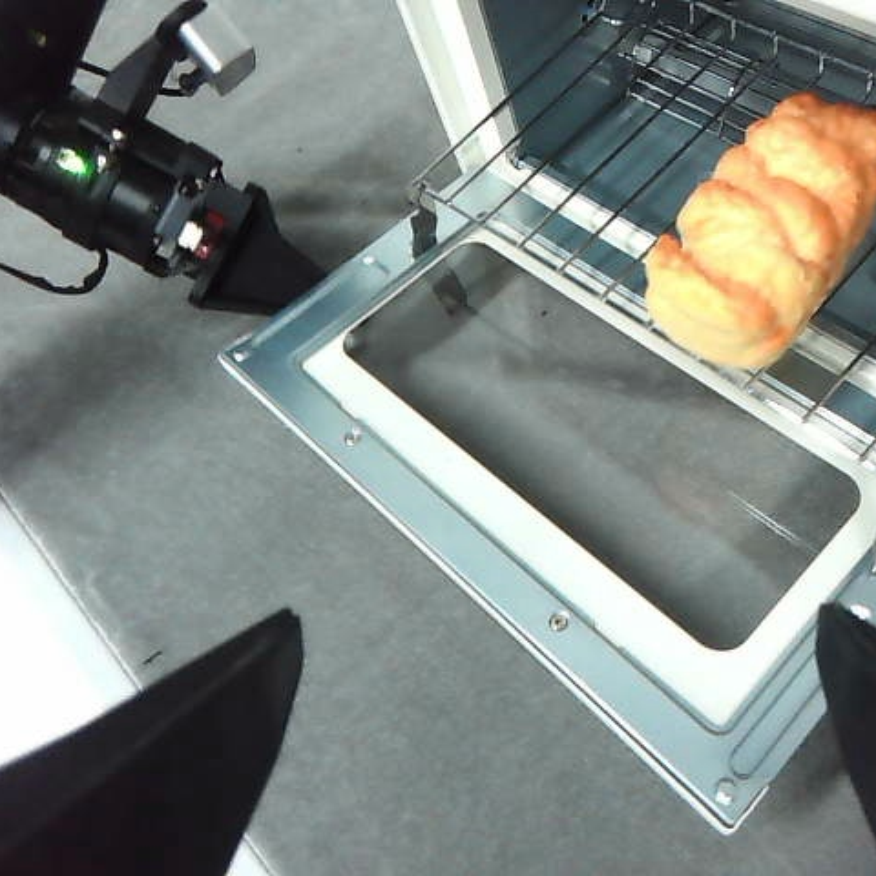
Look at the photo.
Query: What's the left-right, up-down, front-back correction to get the jaws on the bread?
A) left: 6.8 cm, then up: 3.7 cm, then forward: 17.0 cm B) right: 6.8 cm, then up: 3.7 cm, then forward: 17.0 cm C) right: 6.8 cm, then down: 3.7 cm, then forward: 17.0 cm D) left: 6.8 cm, then down: 3.7 cm, then forward: 17.0 cm
Result: B)
Query: Q: how far are the fingertips from the oven?
A) 24.3 cm B) 51.5 cm
Result: A)
